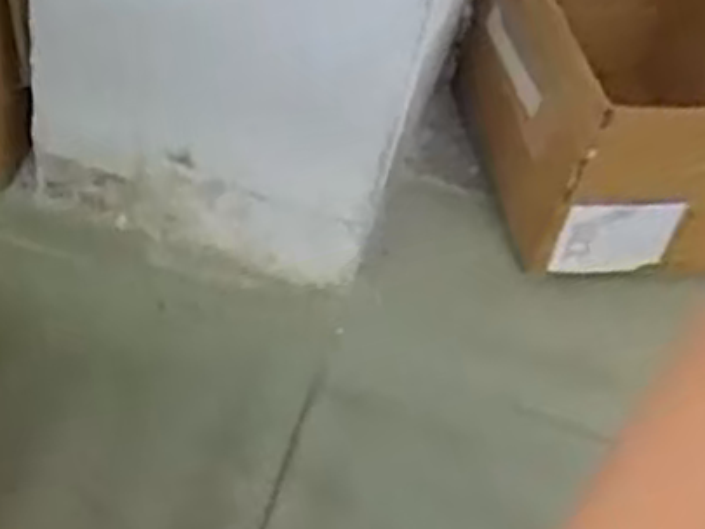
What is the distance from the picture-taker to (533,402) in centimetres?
130.4

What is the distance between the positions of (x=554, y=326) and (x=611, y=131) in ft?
0.793

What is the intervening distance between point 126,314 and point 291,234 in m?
0.201

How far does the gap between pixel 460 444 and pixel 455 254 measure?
241 millimetres

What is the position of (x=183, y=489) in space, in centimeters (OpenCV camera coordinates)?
(-16.8, 22.5, 119.1)

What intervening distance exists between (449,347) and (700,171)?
303mm

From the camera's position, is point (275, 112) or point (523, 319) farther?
point (523, 319)

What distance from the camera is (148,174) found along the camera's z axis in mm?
1274

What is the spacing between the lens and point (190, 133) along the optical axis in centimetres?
120.2

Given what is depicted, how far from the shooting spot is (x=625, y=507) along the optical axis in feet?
1.346

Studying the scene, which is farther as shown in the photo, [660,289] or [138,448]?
[660,289]

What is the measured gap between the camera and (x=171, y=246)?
1317mm

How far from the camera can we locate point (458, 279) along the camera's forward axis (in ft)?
4.567

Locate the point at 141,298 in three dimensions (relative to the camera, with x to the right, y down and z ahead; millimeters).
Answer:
(-230, 38, 1301)

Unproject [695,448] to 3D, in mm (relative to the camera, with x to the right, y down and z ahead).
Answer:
(105, 58, 412)

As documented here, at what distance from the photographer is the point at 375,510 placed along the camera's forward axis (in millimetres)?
1200

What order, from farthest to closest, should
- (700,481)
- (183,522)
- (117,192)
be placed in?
(117,192) > (183,522) > (700,481)

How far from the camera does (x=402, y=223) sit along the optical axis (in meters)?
1.425

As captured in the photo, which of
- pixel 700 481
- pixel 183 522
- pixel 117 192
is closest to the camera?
pixel 700 481

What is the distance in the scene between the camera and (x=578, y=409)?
1.298 meters

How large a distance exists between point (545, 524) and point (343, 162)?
1.284ft

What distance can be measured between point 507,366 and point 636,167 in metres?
0.242
